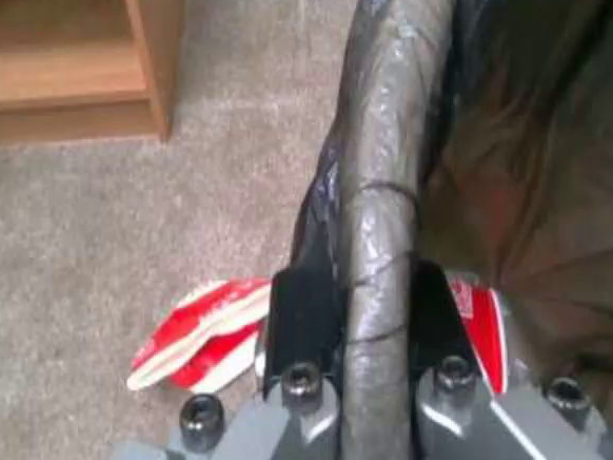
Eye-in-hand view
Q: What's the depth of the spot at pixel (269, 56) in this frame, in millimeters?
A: Estimated at 786mm.
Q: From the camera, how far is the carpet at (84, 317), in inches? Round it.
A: It's roughly 23in from the lens.
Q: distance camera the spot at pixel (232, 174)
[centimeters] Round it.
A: Looks like 69cm.
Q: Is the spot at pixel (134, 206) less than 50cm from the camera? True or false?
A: false
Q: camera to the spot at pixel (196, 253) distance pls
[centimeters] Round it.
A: Estimated at 63cm.
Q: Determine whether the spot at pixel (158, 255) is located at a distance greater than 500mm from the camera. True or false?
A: true
